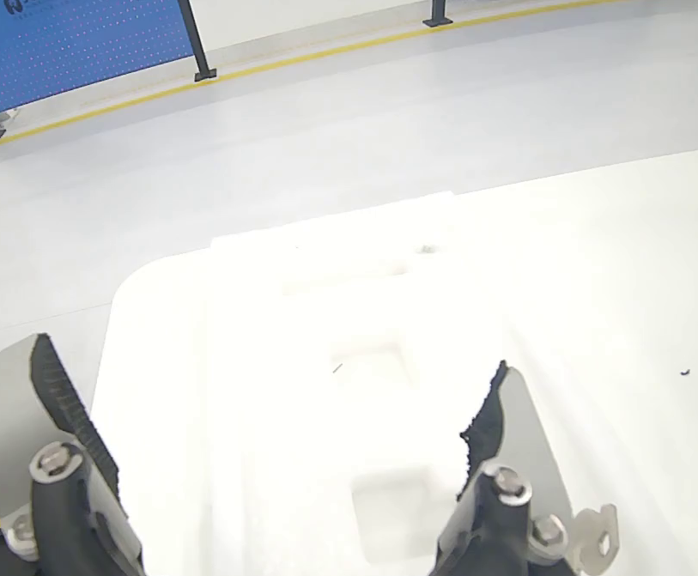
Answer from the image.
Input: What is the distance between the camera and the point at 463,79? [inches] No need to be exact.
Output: Close to 83in.
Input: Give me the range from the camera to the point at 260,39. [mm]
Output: Its depth is about 2438mm.
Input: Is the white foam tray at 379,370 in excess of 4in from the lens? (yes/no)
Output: Yes
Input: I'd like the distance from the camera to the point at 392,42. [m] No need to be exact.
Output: Roughly 2.50m.
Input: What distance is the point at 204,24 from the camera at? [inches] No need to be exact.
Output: Maybe 91in.
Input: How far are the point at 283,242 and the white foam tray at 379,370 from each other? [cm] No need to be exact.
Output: Estimated: 14cm.
